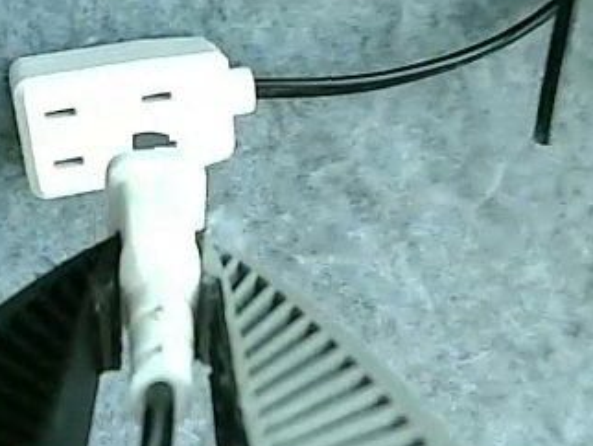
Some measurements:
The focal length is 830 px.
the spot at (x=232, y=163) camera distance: 21.9 centimetres.
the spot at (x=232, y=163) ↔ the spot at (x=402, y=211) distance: 5.6 centimetres.
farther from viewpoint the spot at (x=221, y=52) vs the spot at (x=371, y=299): The spot at (x=371, y=299).
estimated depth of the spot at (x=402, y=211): 24.7 centimetres.
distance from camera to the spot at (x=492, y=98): 24.5 centimetres.
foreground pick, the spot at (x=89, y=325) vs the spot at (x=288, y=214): The spot at (x=89, y=325).
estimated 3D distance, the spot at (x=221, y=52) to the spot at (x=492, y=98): 8.4 centimetres.
